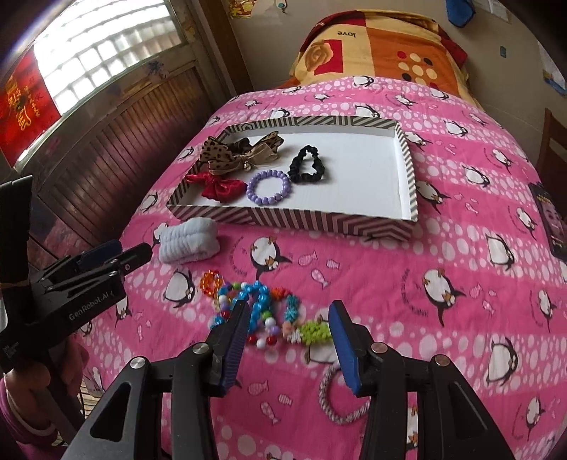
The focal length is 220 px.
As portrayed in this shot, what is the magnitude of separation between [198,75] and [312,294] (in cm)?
78.7

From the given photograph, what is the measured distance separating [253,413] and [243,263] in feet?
0.528

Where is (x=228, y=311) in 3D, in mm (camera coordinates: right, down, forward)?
(-55, 59, 201)

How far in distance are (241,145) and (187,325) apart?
30.0 cm

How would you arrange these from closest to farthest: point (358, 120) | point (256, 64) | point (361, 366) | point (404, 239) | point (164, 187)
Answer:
point (361, 366) < point (404, 239) < point (358, 120) < point (164, 187) < point (256, 64)

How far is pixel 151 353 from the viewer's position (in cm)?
20.6

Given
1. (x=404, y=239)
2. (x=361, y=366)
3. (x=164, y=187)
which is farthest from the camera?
(x=164, y=187)

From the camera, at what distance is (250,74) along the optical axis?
691mm

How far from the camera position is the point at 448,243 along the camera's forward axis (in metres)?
0.199

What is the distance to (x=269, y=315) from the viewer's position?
0.195m

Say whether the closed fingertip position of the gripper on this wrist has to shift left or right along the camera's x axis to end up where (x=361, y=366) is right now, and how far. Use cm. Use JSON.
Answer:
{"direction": "right", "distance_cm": 2.7}

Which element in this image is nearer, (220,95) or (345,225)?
(345,225)

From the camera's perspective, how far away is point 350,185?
27.0 centimetres

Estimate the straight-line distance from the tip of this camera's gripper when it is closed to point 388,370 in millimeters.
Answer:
75

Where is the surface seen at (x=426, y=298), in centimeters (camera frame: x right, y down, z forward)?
(13.7, 4.6, 17.7)

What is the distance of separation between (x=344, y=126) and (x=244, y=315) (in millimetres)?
355

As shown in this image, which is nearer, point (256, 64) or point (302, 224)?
point (302, 224)

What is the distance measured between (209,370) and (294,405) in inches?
5.13

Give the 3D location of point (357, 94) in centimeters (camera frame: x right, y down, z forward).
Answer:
(16.3, -35.4, 38.2)

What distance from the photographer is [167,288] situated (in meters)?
0.251

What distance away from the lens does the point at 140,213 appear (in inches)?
14.08

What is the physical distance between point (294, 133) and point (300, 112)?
0.093 meters

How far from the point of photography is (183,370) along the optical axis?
0.062m

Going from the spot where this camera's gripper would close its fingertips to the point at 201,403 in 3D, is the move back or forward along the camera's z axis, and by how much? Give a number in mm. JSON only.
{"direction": "back", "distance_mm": 79}

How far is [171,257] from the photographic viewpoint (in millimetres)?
241

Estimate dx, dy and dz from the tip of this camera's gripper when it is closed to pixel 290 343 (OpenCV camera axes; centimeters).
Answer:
(0.3, 4.8, 5.9)

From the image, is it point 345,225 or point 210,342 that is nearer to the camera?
point 210,342
